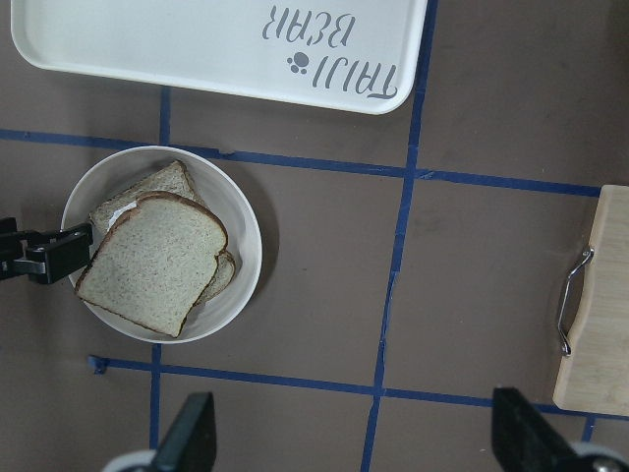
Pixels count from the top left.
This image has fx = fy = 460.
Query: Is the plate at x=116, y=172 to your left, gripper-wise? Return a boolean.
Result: true
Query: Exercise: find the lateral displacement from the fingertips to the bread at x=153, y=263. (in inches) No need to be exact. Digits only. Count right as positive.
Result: -7
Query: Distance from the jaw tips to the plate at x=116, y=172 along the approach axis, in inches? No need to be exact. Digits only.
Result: 12
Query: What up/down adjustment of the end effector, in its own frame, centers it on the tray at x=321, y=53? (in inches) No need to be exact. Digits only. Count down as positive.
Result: -8
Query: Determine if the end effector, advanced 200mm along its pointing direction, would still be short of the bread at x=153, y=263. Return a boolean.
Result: true
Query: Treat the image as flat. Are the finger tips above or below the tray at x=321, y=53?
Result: below
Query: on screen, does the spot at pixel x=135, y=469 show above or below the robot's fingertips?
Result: below
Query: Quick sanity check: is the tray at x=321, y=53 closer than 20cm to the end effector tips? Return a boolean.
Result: false
